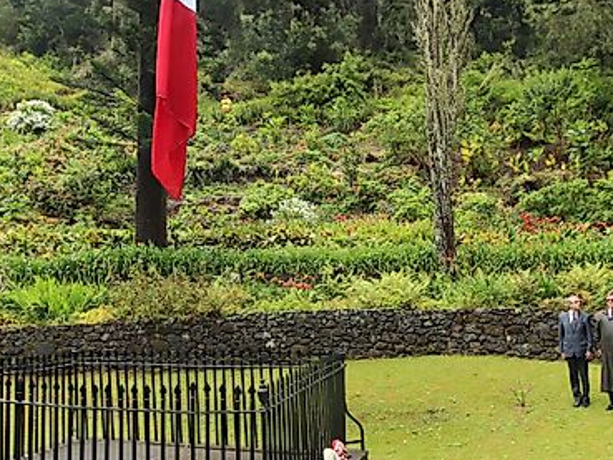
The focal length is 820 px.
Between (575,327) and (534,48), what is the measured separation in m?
22.3

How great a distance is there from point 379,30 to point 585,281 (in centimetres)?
2404

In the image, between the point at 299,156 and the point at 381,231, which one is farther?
the point at 299,156

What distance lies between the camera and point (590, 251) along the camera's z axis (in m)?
15.8

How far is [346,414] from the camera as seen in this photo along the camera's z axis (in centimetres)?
918

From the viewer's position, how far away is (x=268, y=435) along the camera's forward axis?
610cm

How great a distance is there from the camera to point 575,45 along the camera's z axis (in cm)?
2834

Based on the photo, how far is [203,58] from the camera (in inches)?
1179

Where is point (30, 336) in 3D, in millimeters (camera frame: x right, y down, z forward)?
(-4541, 1752, 13496)

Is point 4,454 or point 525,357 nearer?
point 4,454

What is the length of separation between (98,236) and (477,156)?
36.2ft

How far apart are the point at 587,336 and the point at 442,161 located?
5.82 metres

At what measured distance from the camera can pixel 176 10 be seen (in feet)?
29.1

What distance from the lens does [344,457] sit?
806 cm

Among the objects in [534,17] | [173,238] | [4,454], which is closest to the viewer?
[4,454]

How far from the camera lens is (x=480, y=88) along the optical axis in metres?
27.7

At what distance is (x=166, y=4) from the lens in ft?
29.1

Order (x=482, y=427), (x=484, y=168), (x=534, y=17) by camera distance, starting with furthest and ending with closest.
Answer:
(x=534, y=17), (x=484, y=168), (x=482, y=427)

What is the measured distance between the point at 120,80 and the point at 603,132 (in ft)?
47.7

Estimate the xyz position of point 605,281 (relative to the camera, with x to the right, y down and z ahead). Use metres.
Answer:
(5.15, 0.89, 14.15)

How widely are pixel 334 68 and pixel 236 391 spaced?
27.1m

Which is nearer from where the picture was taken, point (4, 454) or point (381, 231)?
point (4, 454)

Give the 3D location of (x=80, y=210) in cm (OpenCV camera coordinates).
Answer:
(-610, -54, 2216)
